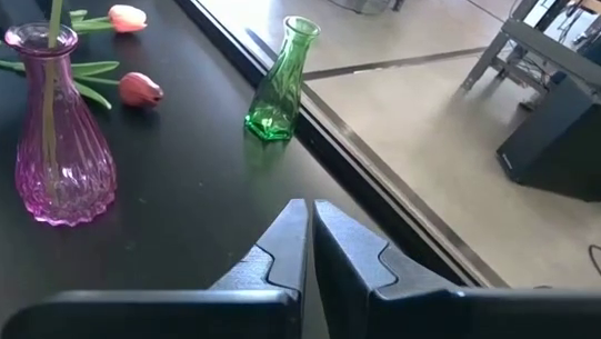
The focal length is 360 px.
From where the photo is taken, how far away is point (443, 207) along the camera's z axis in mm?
1737

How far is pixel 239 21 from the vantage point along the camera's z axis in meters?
2.368

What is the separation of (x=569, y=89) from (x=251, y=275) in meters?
2.208

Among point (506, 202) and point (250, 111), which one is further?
point (506, 202)

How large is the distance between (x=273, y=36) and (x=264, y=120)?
7.041 feet

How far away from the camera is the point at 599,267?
1792mm

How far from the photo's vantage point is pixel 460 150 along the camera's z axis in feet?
6.920

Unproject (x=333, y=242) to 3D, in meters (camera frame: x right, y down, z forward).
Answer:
(0.007, 0.016, 0.079)

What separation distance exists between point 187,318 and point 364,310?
4.0 centimetres

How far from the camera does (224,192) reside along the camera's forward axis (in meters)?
0.335

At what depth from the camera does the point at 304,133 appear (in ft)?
1.385

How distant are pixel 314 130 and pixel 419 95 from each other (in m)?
2.184

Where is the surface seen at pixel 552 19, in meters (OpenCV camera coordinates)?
(1.702, -1.015, 2.462)

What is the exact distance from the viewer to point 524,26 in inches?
90.59

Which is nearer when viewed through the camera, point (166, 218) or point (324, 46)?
point (166, 218)

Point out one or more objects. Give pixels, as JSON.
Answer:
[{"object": "slim green glass vase", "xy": [283, 78]}]

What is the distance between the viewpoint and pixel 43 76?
0.196 metres
